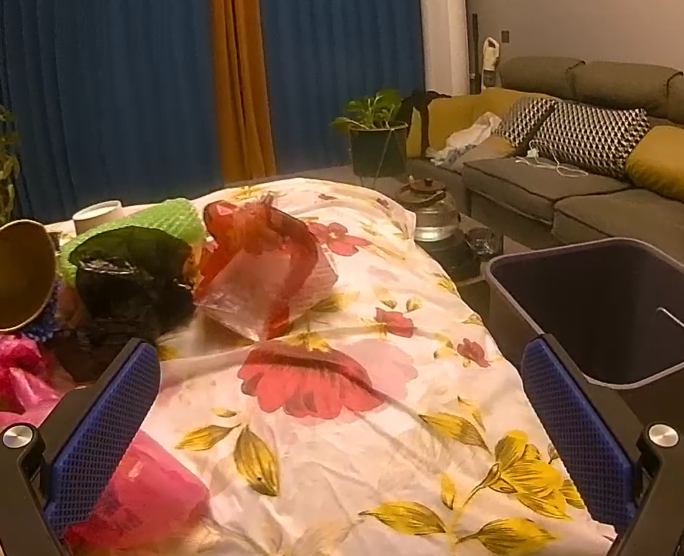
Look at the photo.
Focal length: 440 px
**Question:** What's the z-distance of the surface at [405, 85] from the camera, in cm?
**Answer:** 317.1 cm, roughly.

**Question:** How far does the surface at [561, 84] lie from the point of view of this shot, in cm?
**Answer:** I'd say 215.4 cm.

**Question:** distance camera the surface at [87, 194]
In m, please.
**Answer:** About 2.727 m.

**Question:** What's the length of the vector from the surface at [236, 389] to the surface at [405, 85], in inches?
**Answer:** 131.5 in or so.

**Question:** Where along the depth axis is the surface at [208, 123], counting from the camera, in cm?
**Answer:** Roughly 284.8 cm.

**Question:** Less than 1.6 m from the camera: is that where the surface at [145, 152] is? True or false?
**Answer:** False.

